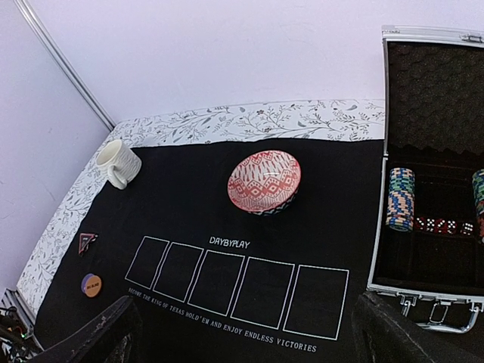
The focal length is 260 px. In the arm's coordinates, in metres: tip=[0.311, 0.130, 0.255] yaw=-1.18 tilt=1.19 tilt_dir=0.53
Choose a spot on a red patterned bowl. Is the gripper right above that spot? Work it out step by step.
Red patterned bowl: at (262, 185)
Going straight down, the gripper lands at: (313, 346)
Error right in the image ≈ -0.047 m
Error up in the image ≈ 0.264 m
Image right, in the arm's axes = (cos(yaw), sin(yaw)) = (cos(-1.18), sin(-1.18)) = (0.381, -0.925)
Image up, in the arm's axes = (-sin(yaw), cos(yaw)) = (0.925, 0.381)
Move = error right × image right + error up × image up = -0.047 × (0.381, -0.925) + 0.264 × (0.925, 0.381) = (0.226, 0.144) m
Goal = tip + move = (0.311, 0.130) + (0.226, 0.144) = (0.537, 0.274) m
Distance to move = √(0.226² + 0.144²) = 0.268 m
Lined up (within 0.02 m)? 0.268 ≥ 0.02, so no
